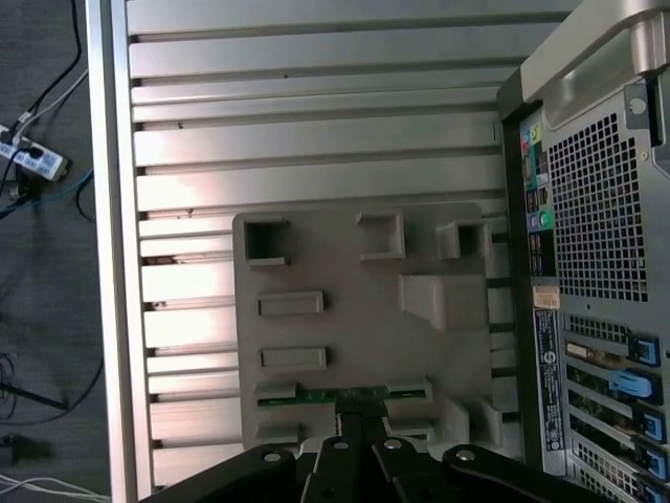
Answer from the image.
Depth reading at the surface at (452, 298)?
[1] 0.12 m
[2] 0.22 m
Answer: 2
Which object, the surface at (655, 204) or the surface at (87, 281), has more distance to the camera?
[1] the surface at (87, 281)
[2] the surface at (655, 204)
Answer: 1
How far is the surface at (24, 237) from the surface at (655, 204)?
[1] 0.57 m
[2] 1.42 m
[3] 0.90 m
Answer: 2
